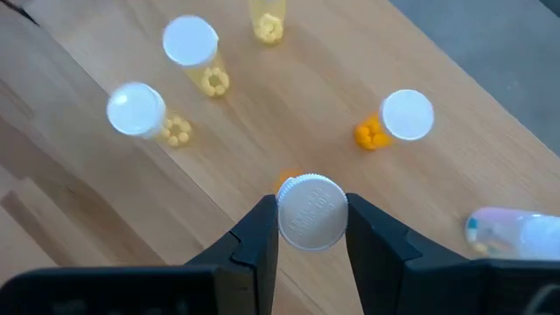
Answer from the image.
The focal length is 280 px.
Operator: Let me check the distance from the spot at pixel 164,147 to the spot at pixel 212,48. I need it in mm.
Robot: Approximately 88 mm.
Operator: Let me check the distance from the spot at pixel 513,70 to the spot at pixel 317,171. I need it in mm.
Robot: Approximately 1491 mm.
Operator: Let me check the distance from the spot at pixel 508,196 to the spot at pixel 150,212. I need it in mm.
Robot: Approximately 348 mm.
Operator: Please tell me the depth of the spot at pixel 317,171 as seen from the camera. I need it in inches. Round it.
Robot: Approximately 8 in.
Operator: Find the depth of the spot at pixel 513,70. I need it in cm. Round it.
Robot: Approximately 125 cm.
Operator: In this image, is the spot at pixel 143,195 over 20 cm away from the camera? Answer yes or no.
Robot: Yes.
